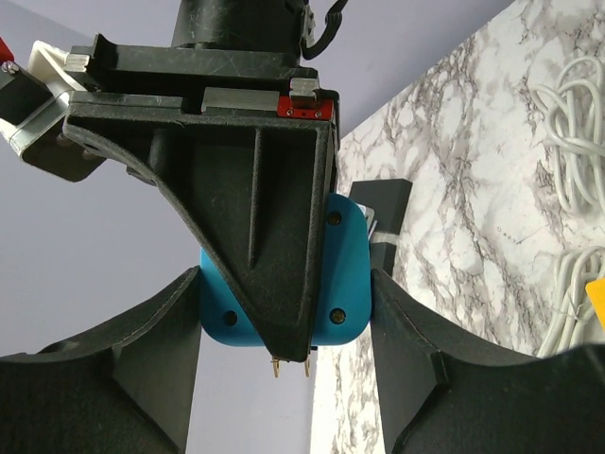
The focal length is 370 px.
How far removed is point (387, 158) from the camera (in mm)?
765

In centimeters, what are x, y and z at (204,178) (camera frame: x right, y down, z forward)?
(-3.7, -2.0, 13.6)

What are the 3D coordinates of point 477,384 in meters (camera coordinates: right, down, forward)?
(0.025, 0.022, 0.052)

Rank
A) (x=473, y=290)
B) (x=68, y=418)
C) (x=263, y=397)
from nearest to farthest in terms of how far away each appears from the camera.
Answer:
(x=68, y=418) → (x=473, y=290) → (x=263, y=397)

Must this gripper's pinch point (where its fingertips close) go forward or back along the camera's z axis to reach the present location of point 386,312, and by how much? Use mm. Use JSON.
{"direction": "back", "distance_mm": 39}

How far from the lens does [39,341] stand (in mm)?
553

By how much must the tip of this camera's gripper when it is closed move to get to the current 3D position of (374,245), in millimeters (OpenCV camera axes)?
(134, 7, 537)

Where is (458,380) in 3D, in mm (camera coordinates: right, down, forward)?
(24, 24, 59)

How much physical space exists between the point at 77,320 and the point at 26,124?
0.52 meters

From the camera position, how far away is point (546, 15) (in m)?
0.53

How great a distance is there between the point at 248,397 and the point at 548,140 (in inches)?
25.43

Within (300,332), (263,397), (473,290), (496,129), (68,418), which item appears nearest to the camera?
(68,418)

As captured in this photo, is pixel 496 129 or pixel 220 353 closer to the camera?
pixel 496 129

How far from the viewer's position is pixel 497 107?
55.9cm

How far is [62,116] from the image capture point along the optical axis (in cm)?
16.4

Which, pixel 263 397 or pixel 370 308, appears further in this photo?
pixel 263 397

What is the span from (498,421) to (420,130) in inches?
27.73

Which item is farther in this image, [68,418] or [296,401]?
[296,401]

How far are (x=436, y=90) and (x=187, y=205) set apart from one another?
67.4 cm

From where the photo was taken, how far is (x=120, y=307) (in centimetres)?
62.5

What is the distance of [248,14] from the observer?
143 mm

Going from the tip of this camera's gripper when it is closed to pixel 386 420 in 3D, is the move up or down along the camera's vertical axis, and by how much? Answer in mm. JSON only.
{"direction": "down", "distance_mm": 39}

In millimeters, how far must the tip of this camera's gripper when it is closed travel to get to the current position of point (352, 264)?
29

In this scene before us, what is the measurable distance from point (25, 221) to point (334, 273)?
2.140 feet

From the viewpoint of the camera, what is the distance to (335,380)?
718 millimetres

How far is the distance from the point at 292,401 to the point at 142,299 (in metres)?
0.36

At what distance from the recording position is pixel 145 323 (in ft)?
0.29
